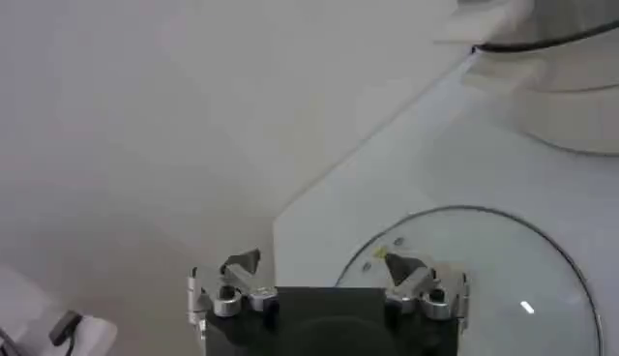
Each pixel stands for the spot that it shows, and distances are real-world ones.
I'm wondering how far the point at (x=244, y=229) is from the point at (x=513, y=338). 598 millimeters
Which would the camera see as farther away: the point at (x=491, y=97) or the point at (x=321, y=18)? the point at (x=321, y=18)
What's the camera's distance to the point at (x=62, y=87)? 581 millimeters
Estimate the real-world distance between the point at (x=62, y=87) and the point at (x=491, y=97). 748 millimeters
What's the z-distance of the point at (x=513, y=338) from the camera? 266 millimeters
